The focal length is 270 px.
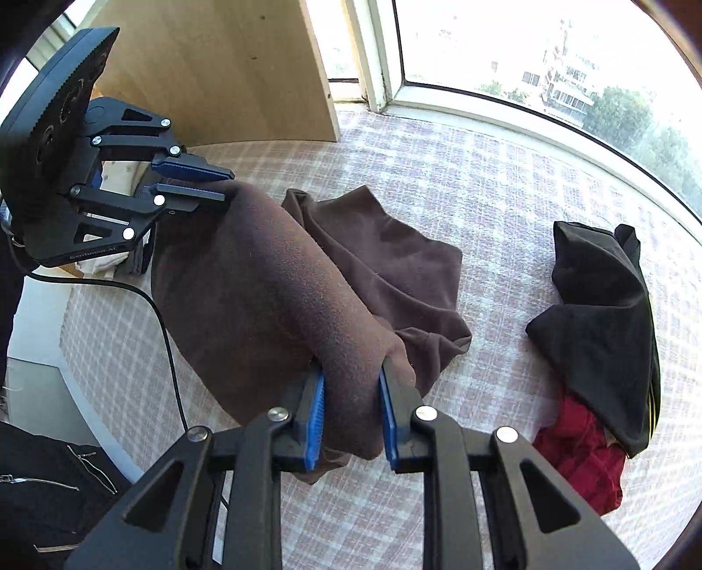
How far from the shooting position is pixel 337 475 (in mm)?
231

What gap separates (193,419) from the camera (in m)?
0.270

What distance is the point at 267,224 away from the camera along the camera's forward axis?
0.420 ft

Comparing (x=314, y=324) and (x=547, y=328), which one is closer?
(x=314, y=324)

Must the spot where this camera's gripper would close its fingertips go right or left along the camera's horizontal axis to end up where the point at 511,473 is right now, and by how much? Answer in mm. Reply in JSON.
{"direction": "right", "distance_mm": 38}

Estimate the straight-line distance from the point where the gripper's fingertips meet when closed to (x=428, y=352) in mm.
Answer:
109

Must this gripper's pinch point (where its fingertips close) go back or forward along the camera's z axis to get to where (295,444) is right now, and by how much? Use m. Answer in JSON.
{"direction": "back", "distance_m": 0.063}

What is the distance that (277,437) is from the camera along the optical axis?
6.8cm

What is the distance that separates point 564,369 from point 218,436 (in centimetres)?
26.8

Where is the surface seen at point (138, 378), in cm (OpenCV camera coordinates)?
(-31.9, 12.8, 29.6)

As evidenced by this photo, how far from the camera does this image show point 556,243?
0.726 feet

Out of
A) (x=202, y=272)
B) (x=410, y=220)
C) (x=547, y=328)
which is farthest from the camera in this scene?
(x=410, y=220)

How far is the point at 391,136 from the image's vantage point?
0.308 m

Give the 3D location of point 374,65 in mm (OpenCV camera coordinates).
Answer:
(31, -324, 286)

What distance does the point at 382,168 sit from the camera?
296 millimetres

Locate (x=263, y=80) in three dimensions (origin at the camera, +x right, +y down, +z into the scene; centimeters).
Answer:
(-12.3, -29.3, 27.5)

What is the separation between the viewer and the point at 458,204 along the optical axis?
268 mm

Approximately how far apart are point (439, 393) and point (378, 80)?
0.415m

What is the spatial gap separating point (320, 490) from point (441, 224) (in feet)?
1.016

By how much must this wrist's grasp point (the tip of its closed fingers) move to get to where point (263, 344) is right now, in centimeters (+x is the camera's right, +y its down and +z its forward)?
(-4.8, -0.9, 0.7)

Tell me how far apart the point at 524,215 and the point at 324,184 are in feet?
0.775

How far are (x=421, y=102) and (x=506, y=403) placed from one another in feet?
1.311

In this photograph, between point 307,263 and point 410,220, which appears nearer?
point 307,263

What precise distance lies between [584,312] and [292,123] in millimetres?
426

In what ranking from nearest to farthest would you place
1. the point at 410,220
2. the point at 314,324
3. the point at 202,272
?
1. the point at 314,324
2. the point at 202,272
3. the point at 410,220

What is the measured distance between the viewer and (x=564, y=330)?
191mm

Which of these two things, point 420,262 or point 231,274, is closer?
point 231,274
